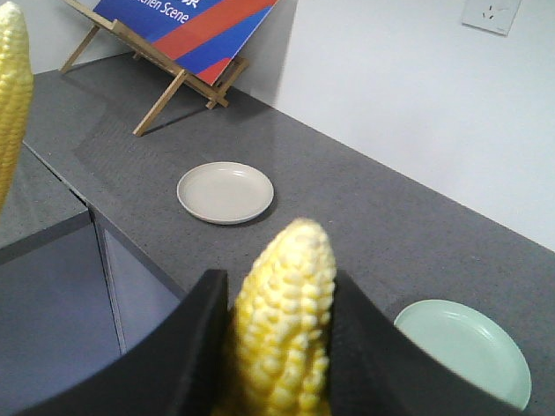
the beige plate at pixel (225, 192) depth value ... 34.5 inches
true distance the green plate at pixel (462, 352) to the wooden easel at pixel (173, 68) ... 32.5 inches
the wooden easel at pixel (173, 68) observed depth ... 39.6 inches
